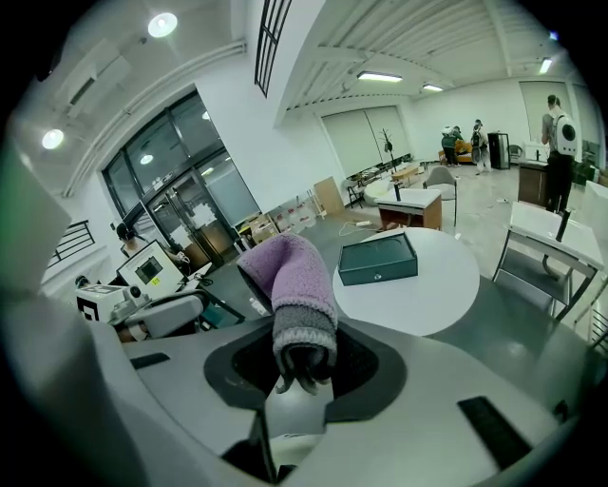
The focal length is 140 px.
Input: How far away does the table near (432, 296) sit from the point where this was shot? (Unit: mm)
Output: approximately 284 millimetres
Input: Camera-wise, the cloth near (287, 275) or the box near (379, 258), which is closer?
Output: the cloth
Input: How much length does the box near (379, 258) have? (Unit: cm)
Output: approximately 23.1 centimetres
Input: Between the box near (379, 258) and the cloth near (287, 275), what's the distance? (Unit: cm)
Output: approximately 38.2 centimetres
